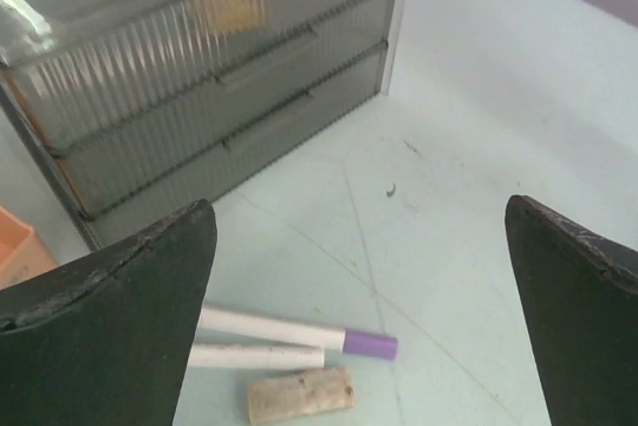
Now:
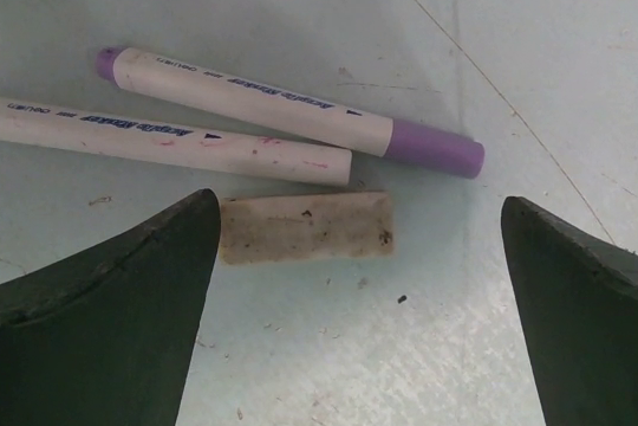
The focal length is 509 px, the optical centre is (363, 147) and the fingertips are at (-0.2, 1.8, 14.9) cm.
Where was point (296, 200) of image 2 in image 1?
[294, 376]
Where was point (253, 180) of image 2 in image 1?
[269, 370]
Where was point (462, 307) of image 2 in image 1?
out of view
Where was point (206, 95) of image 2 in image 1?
[243, 322]
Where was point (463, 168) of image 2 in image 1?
[387, 353]
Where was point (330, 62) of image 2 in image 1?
[308, 305]
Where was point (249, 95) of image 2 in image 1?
[267, 320]
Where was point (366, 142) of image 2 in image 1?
[331, 342]
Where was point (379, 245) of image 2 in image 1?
[345, 396]
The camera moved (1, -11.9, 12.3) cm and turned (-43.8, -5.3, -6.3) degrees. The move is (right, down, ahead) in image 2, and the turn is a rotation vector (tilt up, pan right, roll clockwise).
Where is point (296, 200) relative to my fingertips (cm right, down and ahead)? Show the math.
Match in image 1: (294, 376)
Lens distortion: small
Corrected for the turn = (294, 376) rotated by (43.8, 5.3, 6.3) degrees = (343, -40)
Shift in y = -40 - 200 = -240 px
Pixels from centre = -40 - 147 = -187 px
Depth = (focal length × move down - pixels from centre × move ahead) / shift = (509 × (-11.9) - (-187) × 12.3) / (-240) = (-6057.1 - (-2300.1)) / (-240) = -3757 / (-240) = 15.7 cm
Right of the camera = (x - centre x) × depth / focal length = (296 - 363) × 15.7 / 509 = -2.1 cm
Down from the camera = (y - centre y) × depth / focal length = (200 - 147) × 15.7 / 509 = 1.6 cm
From the fingertips = (right, down, depth) - fingertips = (-2.1, 1.6, 15.7) - (-0.2, 1.8, 14.9) = (-1.9, -0.2, 0.8) cm
Between the fingers? maybe
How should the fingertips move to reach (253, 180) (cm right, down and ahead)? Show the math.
Match in image 1: (269, 370)
Lens distortion: small
Corrected for the turn = (269, 370) rotated by (43.8, 5.3, 6.3) degrees = (319, -48)
Shift in y = -48 - 180 = -228 px
Pixels from centre = -48 - 147 = -195 px
Depth = (focal length × move down - pixels from centre × move ahead) / shift = (509 × (-11.9) - (-195) × 12.3) / (-228) = (-6057.1 - (-2398.5)) / (-228) = -3658.6 / (-228) = 16.0 cm
Right of the camera = (x - centre x) × depth / focal length = (253 - 363) × 16.0 / 509 = -3.5 cm
Down from the camera = (y - centre y) × depth / focal length = (180 - 147) × 16.0 / 509 = 1.0 cm
From the fingertips = (right, down, depth) - fingertips = (-3.5, 1.0, 16.0) - (-0.2, 1.8, 14.9) = (-3.3, -0.8, 1.1) cm
Between the fingers? maybe
